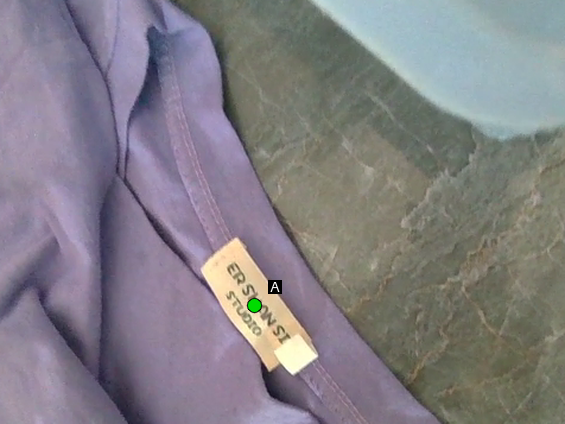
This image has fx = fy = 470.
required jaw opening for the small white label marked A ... 1.7 cm.
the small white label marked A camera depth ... 14.3 cm.
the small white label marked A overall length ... 4.5 cm.
